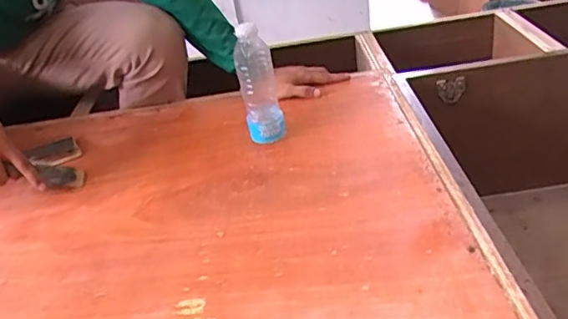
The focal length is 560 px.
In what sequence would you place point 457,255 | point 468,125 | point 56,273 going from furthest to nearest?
point 468,125
point 56,273
point 457,255

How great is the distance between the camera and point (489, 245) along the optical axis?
0.605 m

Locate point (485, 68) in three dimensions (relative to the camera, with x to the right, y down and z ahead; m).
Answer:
(0.364, -0.165, 1.012)

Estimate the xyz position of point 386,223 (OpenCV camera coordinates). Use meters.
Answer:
(0.120, 0.075, 0.660)

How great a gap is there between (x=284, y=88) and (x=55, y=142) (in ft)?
1.305

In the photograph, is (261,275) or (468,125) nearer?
(261,275)

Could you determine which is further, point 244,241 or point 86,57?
point 86,57

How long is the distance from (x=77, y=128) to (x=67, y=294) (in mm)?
415

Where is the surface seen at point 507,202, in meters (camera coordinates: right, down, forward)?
(0.450, 0.087, 1.129)

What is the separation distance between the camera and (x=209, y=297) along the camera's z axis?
0.596 meters

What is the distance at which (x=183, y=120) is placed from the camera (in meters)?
0.943

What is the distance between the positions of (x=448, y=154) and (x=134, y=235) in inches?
16.95

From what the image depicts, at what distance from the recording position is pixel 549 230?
41.19 inches

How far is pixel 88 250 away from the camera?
27.21 inches

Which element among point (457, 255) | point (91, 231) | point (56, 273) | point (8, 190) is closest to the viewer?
point (457, 255)

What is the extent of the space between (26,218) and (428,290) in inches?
21.59

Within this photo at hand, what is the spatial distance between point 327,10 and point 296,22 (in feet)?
0.351

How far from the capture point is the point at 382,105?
900 mm

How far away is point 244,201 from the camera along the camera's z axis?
728mm

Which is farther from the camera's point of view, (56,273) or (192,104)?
(192,104)

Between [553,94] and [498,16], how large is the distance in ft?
0.759

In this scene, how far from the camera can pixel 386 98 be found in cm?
92.2

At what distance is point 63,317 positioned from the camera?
0.602m
